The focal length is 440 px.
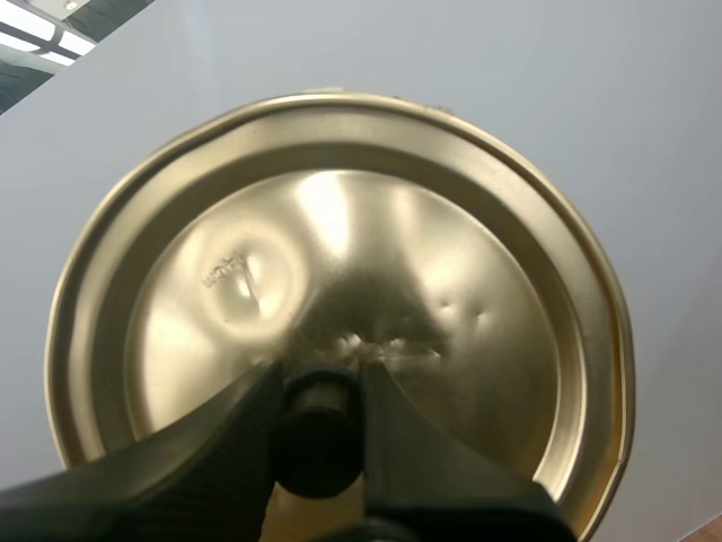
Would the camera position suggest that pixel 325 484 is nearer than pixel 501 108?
Yes

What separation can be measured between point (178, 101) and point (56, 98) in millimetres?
105

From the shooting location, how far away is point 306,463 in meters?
0.109

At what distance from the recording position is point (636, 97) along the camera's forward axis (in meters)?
0.356

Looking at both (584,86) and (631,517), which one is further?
(631,517)

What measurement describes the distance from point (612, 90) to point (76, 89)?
43.8 centimetres

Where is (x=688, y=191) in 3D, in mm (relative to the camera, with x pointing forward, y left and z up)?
(393, -289, 71)

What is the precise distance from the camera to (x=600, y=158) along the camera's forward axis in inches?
14.46

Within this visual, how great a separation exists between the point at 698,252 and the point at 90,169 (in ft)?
1.834

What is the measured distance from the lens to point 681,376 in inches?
18.34

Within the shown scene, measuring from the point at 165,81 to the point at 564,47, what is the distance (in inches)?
12.52

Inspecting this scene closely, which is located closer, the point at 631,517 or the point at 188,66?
the point at 188,66

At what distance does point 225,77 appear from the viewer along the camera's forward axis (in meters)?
0.349

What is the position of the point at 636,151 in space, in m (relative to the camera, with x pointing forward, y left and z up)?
(0.371, -0.228, 0.101)

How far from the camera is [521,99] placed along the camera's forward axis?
13.57 inches

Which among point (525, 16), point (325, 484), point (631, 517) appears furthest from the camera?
point (631, 517)

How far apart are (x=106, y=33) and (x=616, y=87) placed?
430mm

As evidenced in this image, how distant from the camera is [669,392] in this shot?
0.470 m

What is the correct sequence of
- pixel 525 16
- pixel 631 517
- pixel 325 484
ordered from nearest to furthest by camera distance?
pixel 325 484 < pixel 525 16 < pixel 631 517

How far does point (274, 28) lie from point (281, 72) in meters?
0.033

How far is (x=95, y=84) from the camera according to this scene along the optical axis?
14.07 inches

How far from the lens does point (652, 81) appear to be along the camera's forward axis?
1.161ft

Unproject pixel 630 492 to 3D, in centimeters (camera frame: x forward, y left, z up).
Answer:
(50.9, -30.6, -26.2)
